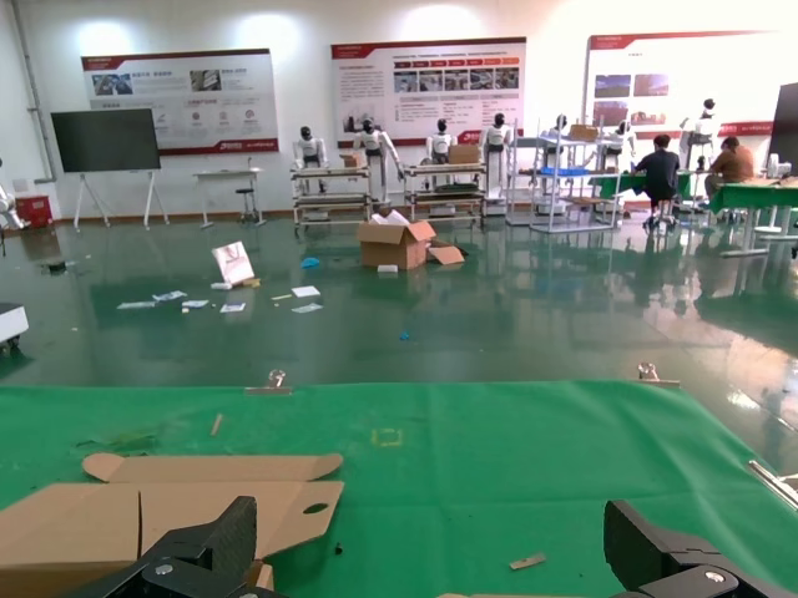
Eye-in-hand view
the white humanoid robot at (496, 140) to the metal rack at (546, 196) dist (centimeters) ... 105.8
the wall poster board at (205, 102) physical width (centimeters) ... 132.0
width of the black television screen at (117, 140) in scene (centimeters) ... 78.2
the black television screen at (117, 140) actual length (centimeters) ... 129.9
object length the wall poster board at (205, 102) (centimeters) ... 251.2
